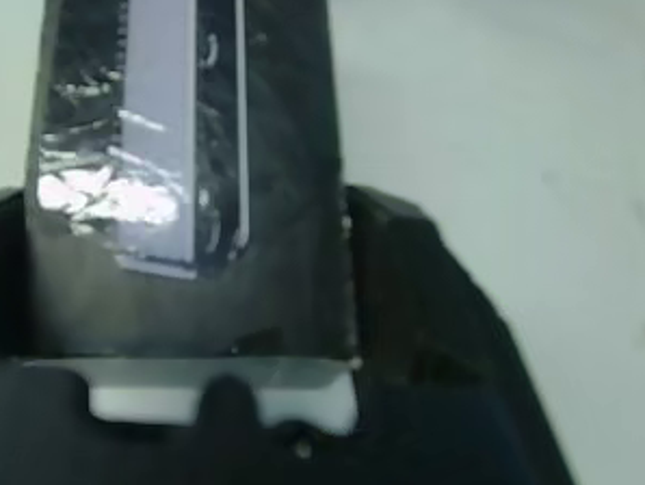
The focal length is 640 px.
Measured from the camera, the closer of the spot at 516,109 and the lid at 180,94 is the lid at 180,94.
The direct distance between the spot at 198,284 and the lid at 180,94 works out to 3.5 cm.
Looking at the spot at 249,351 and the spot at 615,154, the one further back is the spot at 615,154.
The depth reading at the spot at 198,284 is 9.6 cm.
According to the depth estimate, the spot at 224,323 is 9.5 cm from the camera.
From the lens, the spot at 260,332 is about 9.5 cm away.
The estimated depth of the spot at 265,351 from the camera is 9.4 cm.
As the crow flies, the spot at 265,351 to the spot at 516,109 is 23.7 cm.
